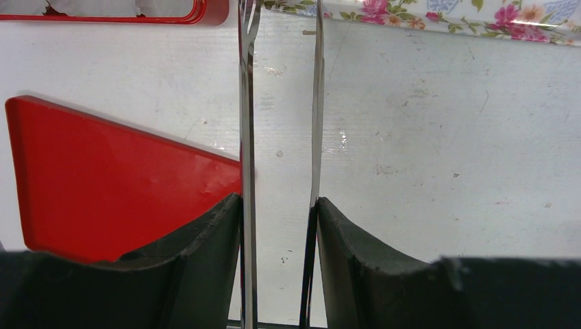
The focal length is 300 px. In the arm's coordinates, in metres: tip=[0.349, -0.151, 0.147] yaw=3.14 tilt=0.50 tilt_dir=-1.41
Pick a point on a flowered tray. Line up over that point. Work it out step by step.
Flowered tray: pixel (541, 20)
Where the gripper would land: (297, 129)
Offset right in the picture ≈ 0.180 m
Offset up in the picture ≈ 0.090 m
Picture right, in the arm's axes = (cos(yaw), sin(yaw)) = (cos(3.14), sin(3.14)) = (-1.000, 0.002)
Picture up, in the arm's axes = (-sin(yaw), cos(yaw)) = (-0.002, -1.000)
Move = offset right × picture right + offset up × picture up = 0.180 × (-1.000, 0.002) + 0.090 × (-0.002, -1.000) = (-0.180, -0.090) m
Target = tip + move = (0.349, -0.151) + (-0.180, -0.090) = (0.169, -0.241) m
Distance to move = √((-0.180)² + (-0.090)²) = 0.201 m
Lined up before the move (within 0.02 m)? 0.201 ≥ 0.02, so no
